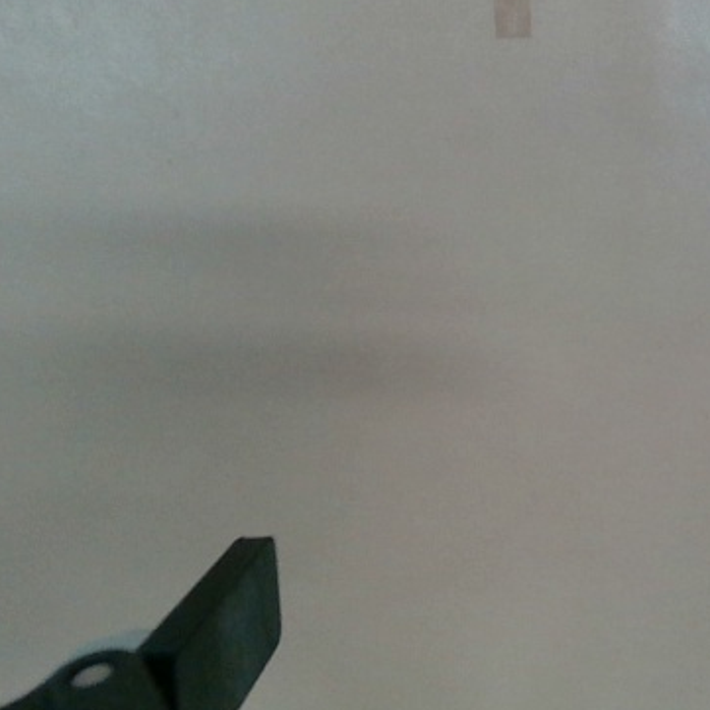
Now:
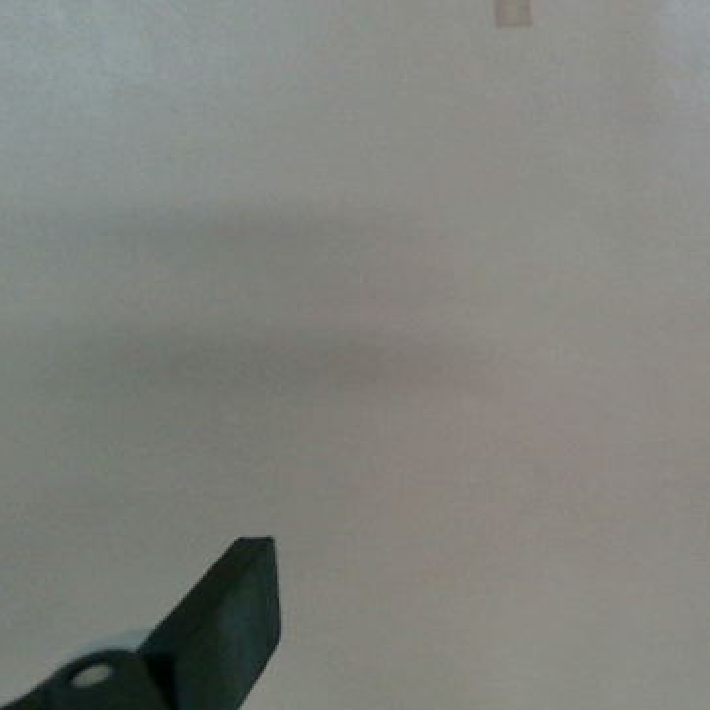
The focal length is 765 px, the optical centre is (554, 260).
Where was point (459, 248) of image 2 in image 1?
[456, 256]
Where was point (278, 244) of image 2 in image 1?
[276, 249]
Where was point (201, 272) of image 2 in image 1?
[199, 275]
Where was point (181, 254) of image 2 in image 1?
[180, 257]
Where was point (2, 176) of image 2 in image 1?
[4, 176]
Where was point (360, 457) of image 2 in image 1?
[354, 462]
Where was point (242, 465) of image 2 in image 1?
[236, 468]
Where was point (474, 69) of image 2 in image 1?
[475, 79]
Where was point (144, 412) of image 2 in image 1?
[139, 413]
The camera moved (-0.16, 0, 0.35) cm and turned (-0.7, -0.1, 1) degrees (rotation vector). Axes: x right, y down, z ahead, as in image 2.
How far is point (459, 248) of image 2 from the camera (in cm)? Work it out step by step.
In image 1: (456, 256)
Lens distortion: small
Without the rotation = (456, 256) rotated by (0.7, 0.1, -1) degrees = (457, 248)
Disparity in x = 457 - 459 = -2 px, too small to triangulate
Estimated depth: about 52.9 cm
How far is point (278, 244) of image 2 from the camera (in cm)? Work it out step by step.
In image 1: (276, 249)
Lens distortion: small
Without the rotation = (276, 249) rotated by (0.7, 0.1, -1) degrees = (277, 245)
Disparity in x = 277 - 278 = -1 px, too small to triangulate
Estimated depth: about 52.6 cm
